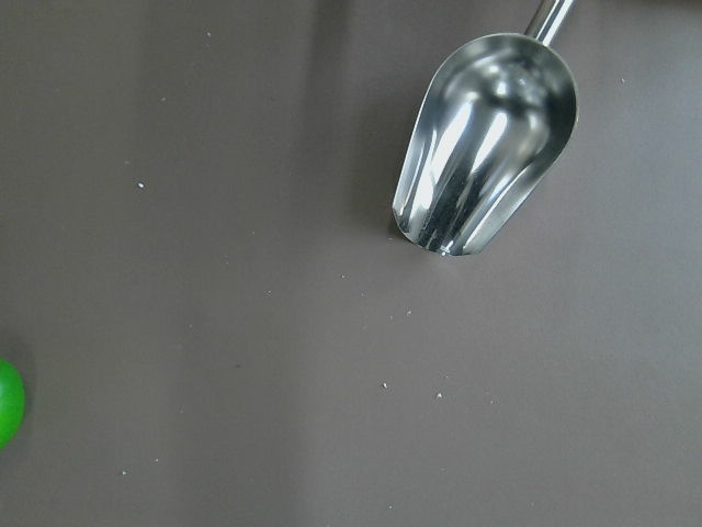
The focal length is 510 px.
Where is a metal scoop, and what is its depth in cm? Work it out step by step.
Location: (498, 114)
Opposite edges: (425, 94), (562, 149)
Apparent size = sqrt((562 - 425)**2 + (149 - 94)**2) = 148 px
Physical size ~ 9.5 cm
Depth = focal length * physical size / apparent size = 510 * 9.5 / 148 = 32.7 cm
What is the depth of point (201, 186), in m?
0.365
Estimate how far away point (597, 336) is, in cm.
36.6
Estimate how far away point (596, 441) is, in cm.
36.6
